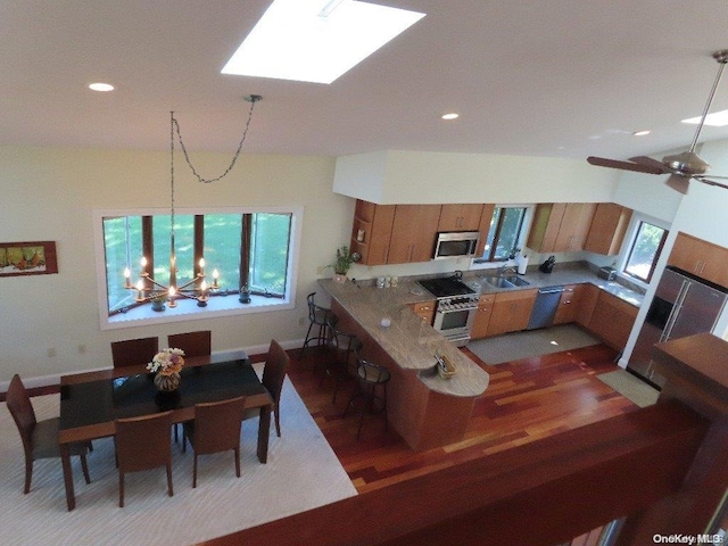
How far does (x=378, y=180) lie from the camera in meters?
4.93

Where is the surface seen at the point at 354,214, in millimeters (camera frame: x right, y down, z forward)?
(-122, -739, 5852)

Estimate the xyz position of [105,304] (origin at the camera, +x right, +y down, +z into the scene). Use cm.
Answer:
(-274, 33, 492)

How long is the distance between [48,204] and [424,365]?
3799 millimetres

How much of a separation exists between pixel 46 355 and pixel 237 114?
3.59m

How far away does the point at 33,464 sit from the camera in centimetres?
394

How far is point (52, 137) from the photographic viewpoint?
12.0 ft

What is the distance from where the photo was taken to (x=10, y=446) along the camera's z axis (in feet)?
13.4

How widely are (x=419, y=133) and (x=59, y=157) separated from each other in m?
3.27

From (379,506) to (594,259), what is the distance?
26.8 ft

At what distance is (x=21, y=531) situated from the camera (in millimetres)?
3371

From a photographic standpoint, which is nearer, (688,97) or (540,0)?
(540,0)

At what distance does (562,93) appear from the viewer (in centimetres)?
295

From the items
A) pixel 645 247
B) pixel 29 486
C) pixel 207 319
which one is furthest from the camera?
pixel 645 247

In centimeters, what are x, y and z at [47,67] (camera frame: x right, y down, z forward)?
(-138, -90, 202)

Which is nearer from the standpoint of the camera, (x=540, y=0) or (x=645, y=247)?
(x=540, y=0)

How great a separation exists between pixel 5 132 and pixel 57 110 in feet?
3.41

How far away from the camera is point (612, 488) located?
609 millimetres

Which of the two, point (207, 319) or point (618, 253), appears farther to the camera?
point (618, 253)

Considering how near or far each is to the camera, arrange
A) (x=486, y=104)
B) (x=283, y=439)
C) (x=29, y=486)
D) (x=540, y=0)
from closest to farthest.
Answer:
(x=540, y=0) < (x=486, y=104) < (x=29, y=486) < (x=283, y=439)

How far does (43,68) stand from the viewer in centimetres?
204

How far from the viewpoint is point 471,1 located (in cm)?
166

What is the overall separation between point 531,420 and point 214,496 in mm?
3374
